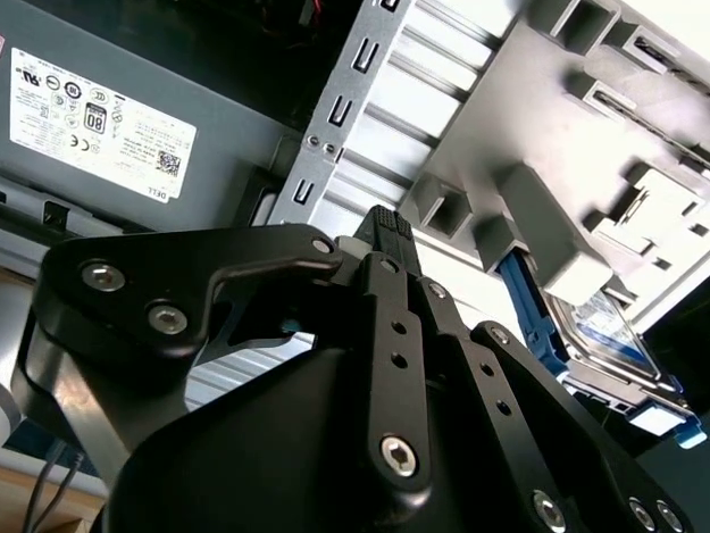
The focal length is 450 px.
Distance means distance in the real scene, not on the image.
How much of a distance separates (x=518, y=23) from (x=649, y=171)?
149 mm

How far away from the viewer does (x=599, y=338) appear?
294 millimetres

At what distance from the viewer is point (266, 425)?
68 mm

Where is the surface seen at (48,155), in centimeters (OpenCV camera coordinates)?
(-14.1, -5.1, 20.4)

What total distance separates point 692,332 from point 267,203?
5.559ft

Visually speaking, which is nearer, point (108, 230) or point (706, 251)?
point (108, 230)

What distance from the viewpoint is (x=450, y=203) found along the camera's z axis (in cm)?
36.0

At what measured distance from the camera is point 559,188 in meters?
0.36

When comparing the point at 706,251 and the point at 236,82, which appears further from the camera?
the point at 706,251

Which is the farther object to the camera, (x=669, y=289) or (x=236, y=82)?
(x=669, y=289)

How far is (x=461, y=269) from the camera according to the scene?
0.41 meters

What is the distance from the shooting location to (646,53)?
0.933ft

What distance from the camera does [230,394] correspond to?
0.236 feet

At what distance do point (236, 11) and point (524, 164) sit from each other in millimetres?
233

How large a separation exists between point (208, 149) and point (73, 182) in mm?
70

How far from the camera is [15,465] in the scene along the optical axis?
625 mm

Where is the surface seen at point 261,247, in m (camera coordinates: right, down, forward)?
(-0.021, -0.004, 0.103)
